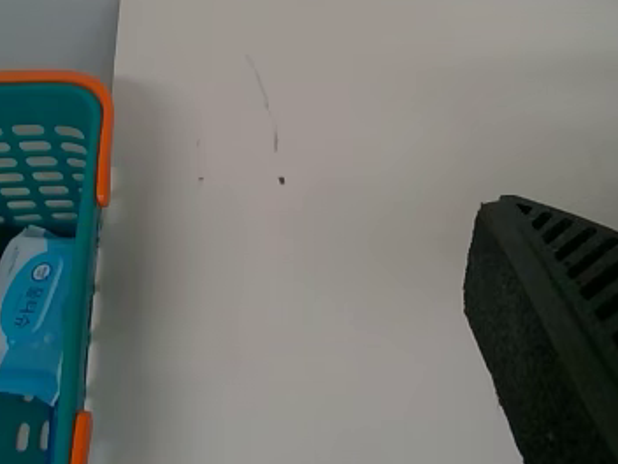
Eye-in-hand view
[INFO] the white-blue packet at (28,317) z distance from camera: 52.5 centimeters
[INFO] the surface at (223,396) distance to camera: 41.6 centimeters
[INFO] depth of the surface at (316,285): 45.0 centimeters
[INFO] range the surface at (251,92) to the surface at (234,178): 8.1 centimeters
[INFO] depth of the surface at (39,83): 47.0 centimeters
